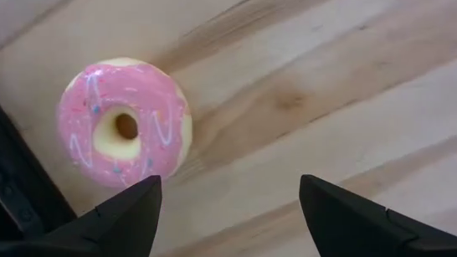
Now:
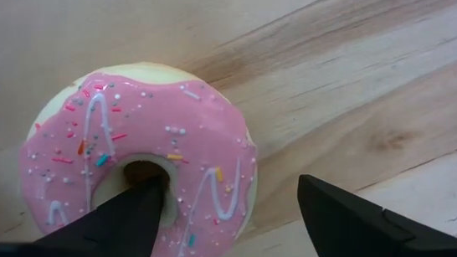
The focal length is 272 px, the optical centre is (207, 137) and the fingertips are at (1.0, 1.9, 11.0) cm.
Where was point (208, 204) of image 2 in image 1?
[156, 135]
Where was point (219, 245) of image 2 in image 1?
[167, 163]
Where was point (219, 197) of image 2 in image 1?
[162, 130]
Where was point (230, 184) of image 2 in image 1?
[166, 122]
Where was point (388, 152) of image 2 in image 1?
[292, 109]
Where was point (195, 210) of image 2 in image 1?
[149, 140]
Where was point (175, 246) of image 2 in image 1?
[140, 165]
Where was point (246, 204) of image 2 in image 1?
[179, 136]
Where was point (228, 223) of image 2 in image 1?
[169, 148]
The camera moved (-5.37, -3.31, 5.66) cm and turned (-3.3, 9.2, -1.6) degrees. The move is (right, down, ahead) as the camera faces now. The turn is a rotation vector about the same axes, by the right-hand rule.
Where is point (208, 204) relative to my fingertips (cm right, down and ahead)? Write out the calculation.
Match in image 1: (156, 135)
Lens distortion: small
Corrected for the turn = (156, 135) rotated by (3.3, -9.2, 1.6) degrees = (109, 117)
Parallax in x = 109 - 208 = -99 px
Pixels from centre = 109 - 207 = -98 px
Depth = (focal length × move right - pixels from centre × move ahead) / parallax = (272 × (-5.37) - (-98) × 5.66) / (-99) = (-1460.64 - (-554.68)) / (-99) = -905.96 / (-99) = 9.2 cm
Right of the camera = (x - centre x) × depth / focal length = (208 - 207) × 9.2 / 272 = 0.0 cm
Down from the camera = (y - centre y) × depth / focal length = (204 - 137) × 9.2 / 272 = 2.3 cm
From the fingertips = (right, down, depth) - fingertips = (0.0, 2.3, 9.2) - (1.0, 1.9, 11.0) = (-1.0, 0.4, -1.8) cm
Would closing now pinch that exact spot? yes
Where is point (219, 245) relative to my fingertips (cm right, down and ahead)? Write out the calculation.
Match in image 1: (167, 163)
Lens distortion: small
Corrected for the turn = (167, 163) rotated by (3.3, -9.2, 1.6) degrees = (121, 146)
Parallax in y = 146 - 245 = -99 px
Pixels from centre = 146 - 137 = 9 px
Depth = (focal length × move down - pixels from centre × move ahead) / parallax = (272 × (-3.31) - 9 × 5.66) / (-99) = (-900.32 - 50.94) / (-99) = -951.26 / (-99) = 9.6 cm
Right of the camera = (x - centre x) × depth / focal length = (219 - 207) × 9.6 / 272 = 0.4 cm
Down from the camera = (y - centre y) × depth / focal length = (245 - 137) × 9.6 / 272 = 3.8 cm
From the fingertips = (right, down, depth) - fingertips = (0.4, 3.8, 9.6) - (1.0, 1.9, 11.0) = (-0.6, 1.9, -1.4) cm
Would closing now pinch that exact spot? maybe
